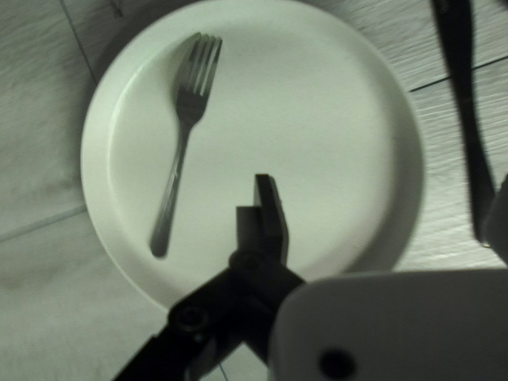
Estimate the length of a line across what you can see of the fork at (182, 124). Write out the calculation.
Physical size ≈ 18.0 cm
Edge pixels: (151, 251), (205, 34)
Size in pixels = sqrt((205 - 151)^2 + (251 - 34)^2) = 224 px
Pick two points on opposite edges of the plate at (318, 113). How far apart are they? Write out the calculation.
Physical size ≈ 24.2 cm
Edge pixels: (81, 172), (412, 114)
Size in pixels = sqrt((412 - 81)^2 + (172 - 114)^2) = 336 px
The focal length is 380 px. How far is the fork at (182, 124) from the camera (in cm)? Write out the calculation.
Distance from the camera = focal length * physical size / size in pixels = 380 * 18.0 / 224 = 30.5 cm
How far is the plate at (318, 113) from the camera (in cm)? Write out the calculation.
Distance from the camera = focal length * physical size / size in pixels = 380 * 24.2 / 336 = 27.4 cm
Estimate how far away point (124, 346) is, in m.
0.36
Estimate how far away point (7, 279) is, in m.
0.37
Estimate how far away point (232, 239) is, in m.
0.31
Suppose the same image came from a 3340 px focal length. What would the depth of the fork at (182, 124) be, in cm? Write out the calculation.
Distance from the camera = focal length * physical size / size in pixels = 3340 * 18.0 / 224 = 268.4 cm
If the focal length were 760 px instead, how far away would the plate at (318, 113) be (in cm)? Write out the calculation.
Distance from the camera = focal length * physical size / size in pixels = 760 * 24.2 / 336 = 54.7 cm
